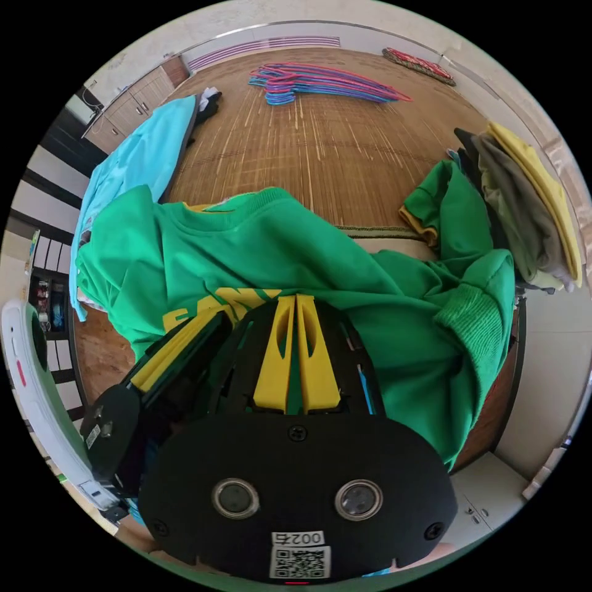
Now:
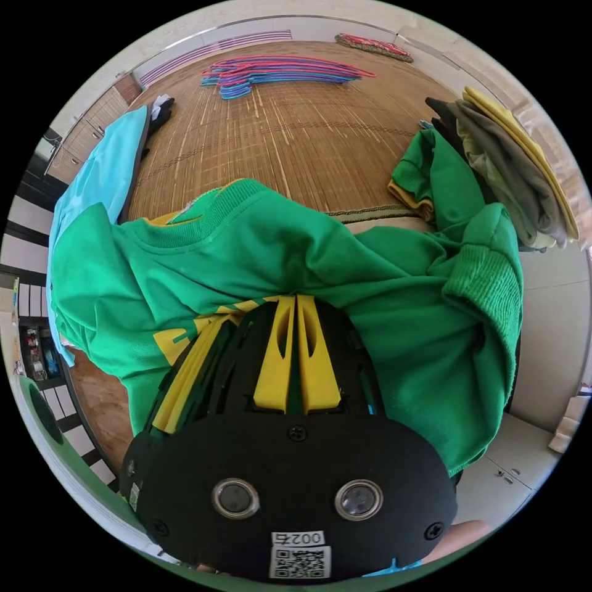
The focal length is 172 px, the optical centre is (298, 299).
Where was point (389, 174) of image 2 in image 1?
[403, 199]
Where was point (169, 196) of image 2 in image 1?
[210, 188]
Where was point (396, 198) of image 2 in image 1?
[404, 222]
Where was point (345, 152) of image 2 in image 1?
[367, 174]
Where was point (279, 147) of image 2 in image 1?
[311, 161]
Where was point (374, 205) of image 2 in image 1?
[383, 225]
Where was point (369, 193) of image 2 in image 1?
[381, 213]
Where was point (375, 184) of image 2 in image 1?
[389, 206]
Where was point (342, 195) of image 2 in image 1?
[357, 213]
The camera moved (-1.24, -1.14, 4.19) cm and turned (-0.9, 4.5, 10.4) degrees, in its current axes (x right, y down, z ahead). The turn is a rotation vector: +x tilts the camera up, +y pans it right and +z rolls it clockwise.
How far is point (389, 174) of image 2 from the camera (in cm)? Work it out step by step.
Same point in image 1: (403, 199)
Lens distortion: too large to triangulate
Estimated depth ≈ 21.6 cm
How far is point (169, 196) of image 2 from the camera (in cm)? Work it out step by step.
Same point in image 1: (210, 188)
Lens distortion: too large to triangulate
Estimated depth ≈ 21.4 cm
